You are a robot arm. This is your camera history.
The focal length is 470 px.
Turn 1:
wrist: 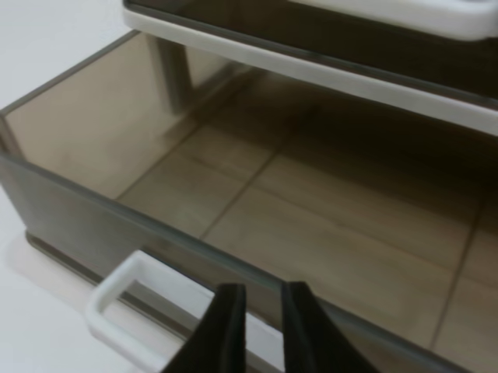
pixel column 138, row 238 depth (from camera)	19.6 cm
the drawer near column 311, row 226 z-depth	29.1 cm
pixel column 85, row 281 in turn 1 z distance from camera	26.5 cm
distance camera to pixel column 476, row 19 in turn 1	16.3 cm
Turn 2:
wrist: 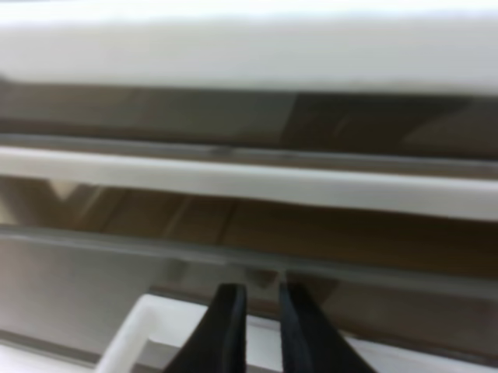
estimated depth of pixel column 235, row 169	12.5 cm
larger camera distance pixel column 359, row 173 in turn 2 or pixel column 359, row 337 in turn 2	pixel column 359, row 337 in turn 2
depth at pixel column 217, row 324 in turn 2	9.4 cm
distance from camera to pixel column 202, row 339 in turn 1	9.0 cm
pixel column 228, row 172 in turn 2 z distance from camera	12.6 cm
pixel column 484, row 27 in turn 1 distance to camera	16.4 cm
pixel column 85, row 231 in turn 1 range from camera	22.3 cm
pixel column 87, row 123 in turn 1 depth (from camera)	29.2 cm
